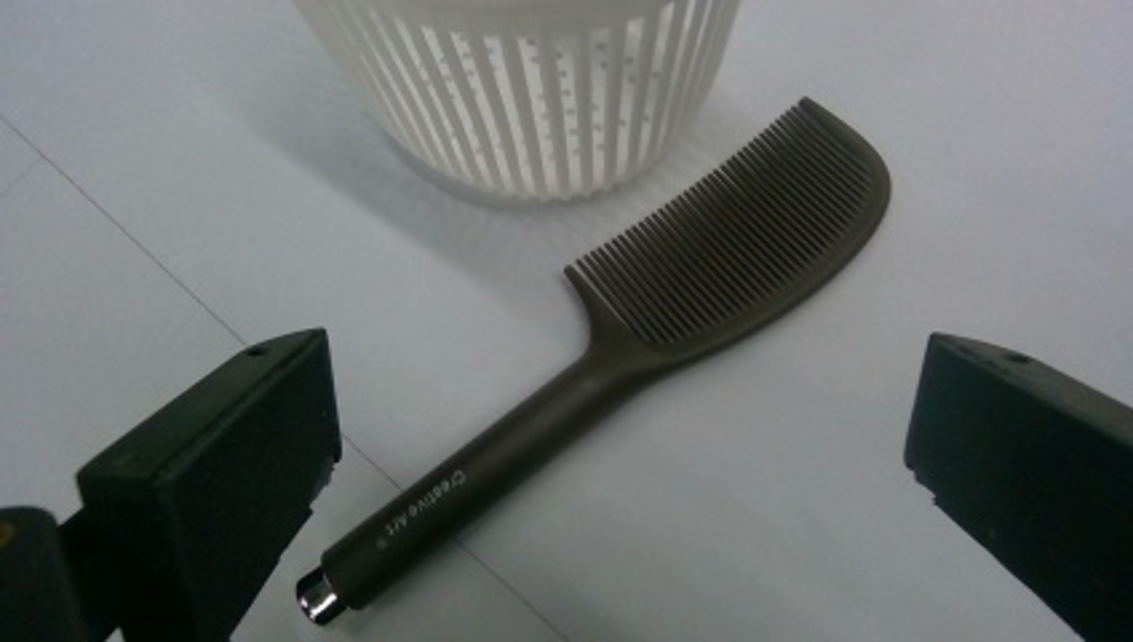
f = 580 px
from the camera's view, the black comb is, relative to the handle, on the right.
Left/right direction to push the white slatted basket at [535, 94] to the black comb: right.
Along the image's vertical axis, the handle is displaced from the black comb in this direction: down.
